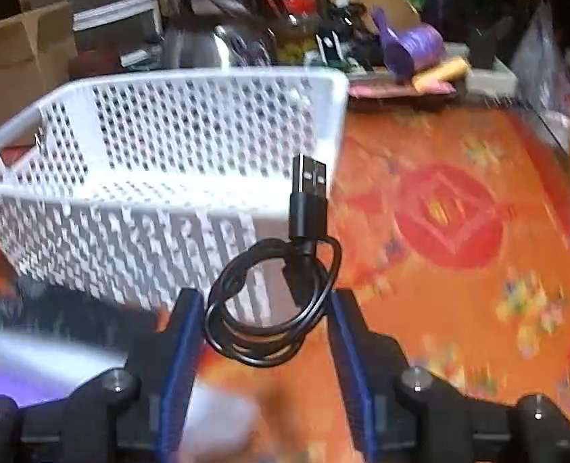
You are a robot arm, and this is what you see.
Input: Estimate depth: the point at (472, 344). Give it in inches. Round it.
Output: About 11in from the camera.
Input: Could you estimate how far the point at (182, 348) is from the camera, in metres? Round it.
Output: Somewhere near 0.09m.
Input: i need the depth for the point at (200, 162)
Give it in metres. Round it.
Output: Somewhere near 0.43m.
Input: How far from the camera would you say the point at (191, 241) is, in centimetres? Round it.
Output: The point at (191, 241) sits about 23cm away.
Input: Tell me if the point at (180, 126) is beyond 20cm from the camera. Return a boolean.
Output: True
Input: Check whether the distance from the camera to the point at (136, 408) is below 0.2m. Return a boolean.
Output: True
